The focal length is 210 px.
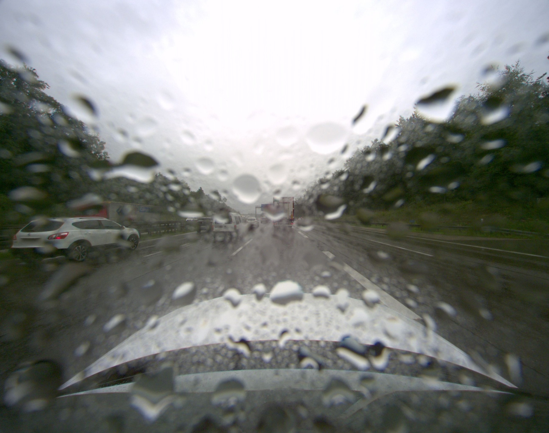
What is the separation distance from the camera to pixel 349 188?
64575 millimetres

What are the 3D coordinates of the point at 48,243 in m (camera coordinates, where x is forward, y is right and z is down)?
(6.46, -7.22, 0.88)

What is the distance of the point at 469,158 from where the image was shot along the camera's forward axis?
21133 mm

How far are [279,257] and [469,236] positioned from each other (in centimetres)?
1755

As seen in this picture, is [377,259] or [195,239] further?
[195,239]

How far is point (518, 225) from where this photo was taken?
14.9 metres

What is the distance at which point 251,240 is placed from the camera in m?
13.6

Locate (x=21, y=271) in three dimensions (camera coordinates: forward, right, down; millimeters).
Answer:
(6209, -7775, 1697)

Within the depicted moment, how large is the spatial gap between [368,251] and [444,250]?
11.2 feet

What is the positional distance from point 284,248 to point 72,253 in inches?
790

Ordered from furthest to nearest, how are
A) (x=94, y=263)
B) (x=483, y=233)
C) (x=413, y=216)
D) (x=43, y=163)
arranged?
(x=43, y=163), (x=413, y=216), (x=483, y=233), (x=94, y=263)

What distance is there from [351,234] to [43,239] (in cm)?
1688

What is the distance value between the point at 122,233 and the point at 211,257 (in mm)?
5548

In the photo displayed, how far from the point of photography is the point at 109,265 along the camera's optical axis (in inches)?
333

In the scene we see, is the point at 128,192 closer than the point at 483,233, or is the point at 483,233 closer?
the point at 483,233

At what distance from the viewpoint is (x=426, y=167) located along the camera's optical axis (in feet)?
95.0

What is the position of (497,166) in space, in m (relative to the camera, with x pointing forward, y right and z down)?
(17.13, 18.30, -4.04)

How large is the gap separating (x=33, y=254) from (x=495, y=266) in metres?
13.9

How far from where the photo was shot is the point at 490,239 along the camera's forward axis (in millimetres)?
12897

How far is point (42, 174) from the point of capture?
3869 centimetres

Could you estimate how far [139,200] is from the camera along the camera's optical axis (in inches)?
2706

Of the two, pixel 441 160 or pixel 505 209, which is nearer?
pixel 505 209

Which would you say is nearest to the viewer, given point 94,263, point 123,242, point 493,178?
point 94,263
